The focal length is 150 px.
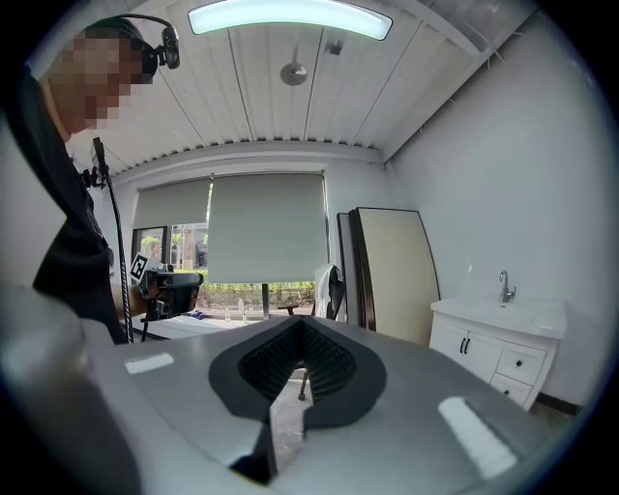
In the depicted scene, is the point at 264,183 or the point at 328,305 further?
the point at 264,183

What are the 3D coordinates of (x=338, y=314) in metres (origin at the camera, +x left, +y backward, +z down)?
(-0.393, -1.661, 0.873)

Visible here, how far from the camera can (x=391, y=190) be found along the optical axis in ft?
6.890

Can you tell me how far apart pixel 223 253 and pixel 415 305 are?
2454 millimetres

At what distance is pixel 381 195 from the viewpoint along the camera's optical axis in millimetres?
2058

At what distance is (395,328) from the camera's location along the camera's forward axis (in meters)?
1.179

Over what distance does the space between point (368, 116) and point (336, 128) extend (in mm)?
464

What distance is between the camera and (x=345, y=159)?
2.078 metres

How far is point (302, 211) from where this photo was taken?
2.104 metres

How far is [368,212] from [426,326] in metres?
1.434

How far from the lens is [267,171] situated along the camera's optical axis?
6.843ft

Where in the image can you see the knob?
[518,363]

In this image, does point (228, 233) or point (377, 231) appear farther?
point (228, 233)

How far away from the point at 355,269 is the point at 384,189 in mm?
1385

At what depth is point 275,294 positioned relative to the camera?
2.017 meters

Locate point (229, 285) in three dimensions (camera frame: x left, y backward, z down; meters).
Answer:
(1.152, -1.989, 0.631)

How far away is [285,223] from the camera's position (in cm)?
205.2

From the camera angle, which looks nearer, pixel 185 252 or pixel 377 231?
pixel 377 231
